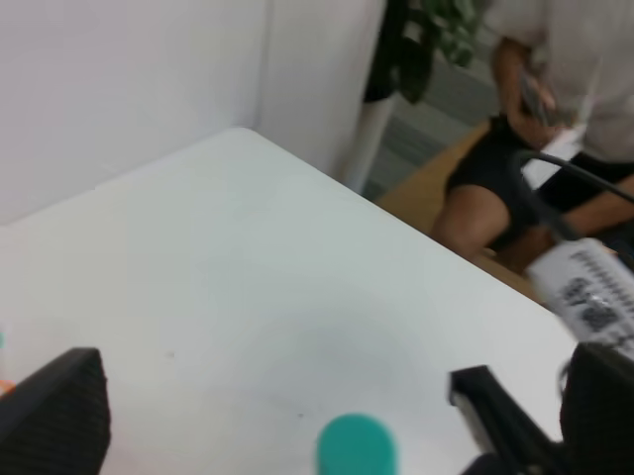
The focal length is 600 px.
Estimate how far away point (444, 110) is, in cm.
243.9
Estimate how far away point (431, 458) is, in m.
0.49
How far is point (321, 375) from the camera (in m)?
0.53
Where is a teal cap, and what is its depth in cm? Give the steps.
Location: (358, 447)
Edges: (317, 444), (394, 444)
Span in pixels = 394 − 317 = 77 px
True span ≈ 1.9 cm
Depth = focal length × true span / span in pixels = 600 × 1.9 / 77 = 14.8 cm
